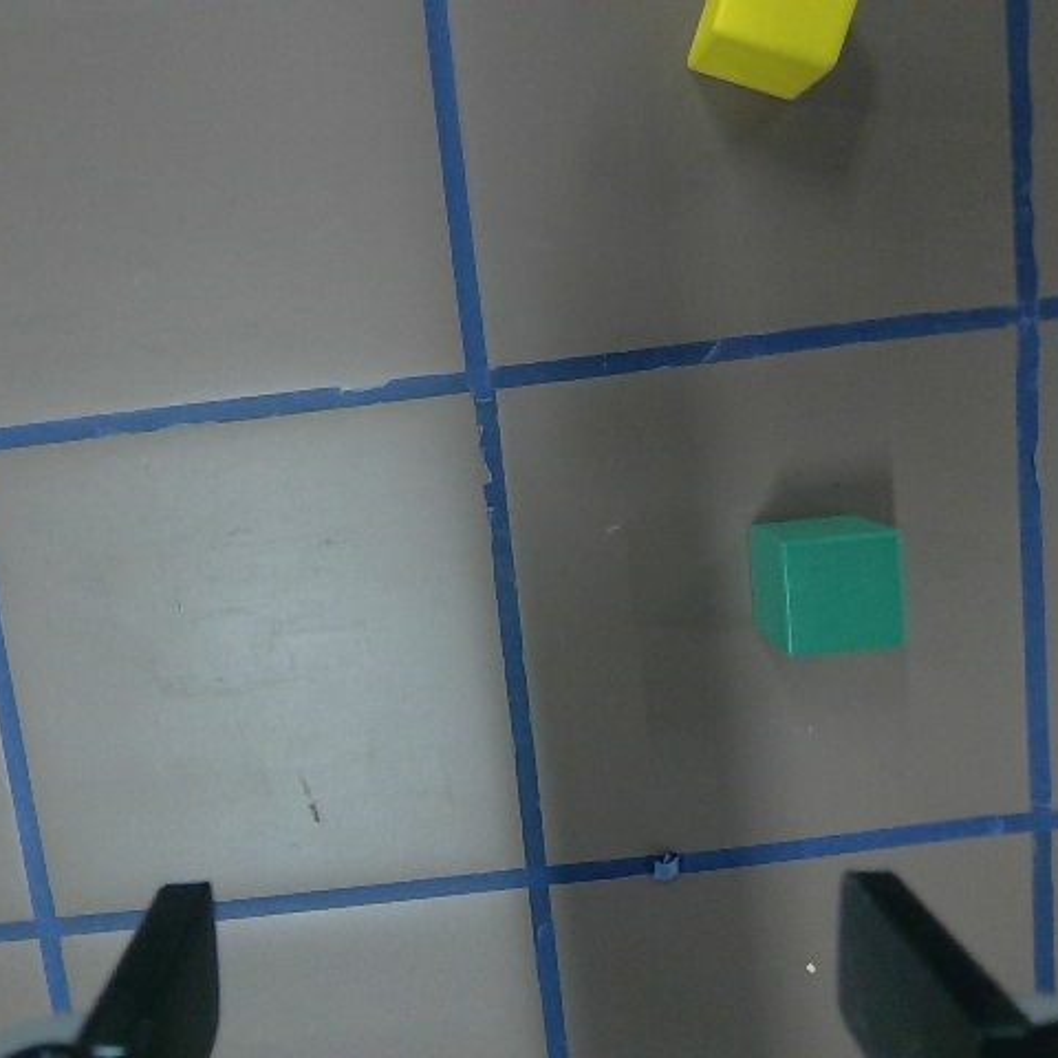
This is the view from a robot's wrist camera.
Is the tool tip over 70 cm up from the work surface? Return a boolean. False
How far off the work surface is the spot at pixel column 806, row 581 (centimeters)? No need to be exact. 5
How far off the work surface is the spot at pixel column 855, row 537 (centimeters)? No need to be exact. 5
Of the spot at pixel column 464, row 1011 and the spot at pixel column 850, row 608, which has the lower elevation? spot at pixel column 464, row 1011
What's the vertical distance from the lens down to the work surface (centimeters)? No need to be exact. 46
